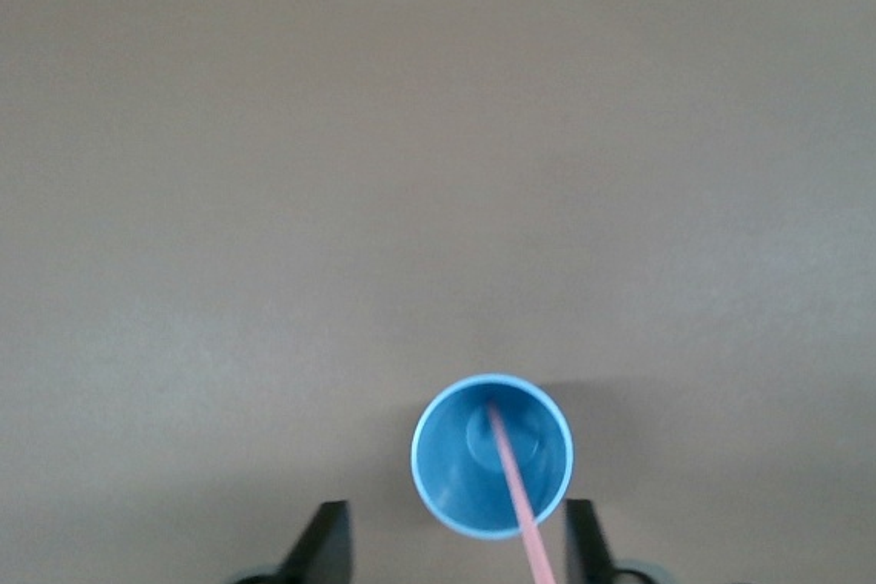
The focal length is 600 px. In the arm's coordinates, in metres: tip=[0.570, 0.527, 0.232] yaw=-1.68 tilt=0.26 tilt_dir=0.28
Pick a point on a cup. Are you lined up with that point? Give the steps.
Cup: at (461, 469)
Spot straight below the gripper: (505, 453)
Gap right in the image ≈ -0.027 m
Gap up in the image ≈ -0.011 m
Image right, in the arm's axes = (cos(yaw), sin(yaw)) = (cos(-1.68), sin(-1.68)) = (-0.109, -0.994)
Image up, in the arm's axes = (-sin(yaw), cos(yaw)) = (0.994, -0.109)
Move = gap right × image right + gap up × image up = -0.027 × (-0.109, -0.994) + (-0.011) × (0.994, -0.109) = (-0.008, 0.028) m
Target = tip + move = (0.570, 0.527) + (-0.008, 0.028) = (0.562, 0.555) m
Distance to move = √((-0.008)² + 0.028²) = 0.029 m
Lined up (within 0.02 m)? 0.029 ≥ 0.02, so no
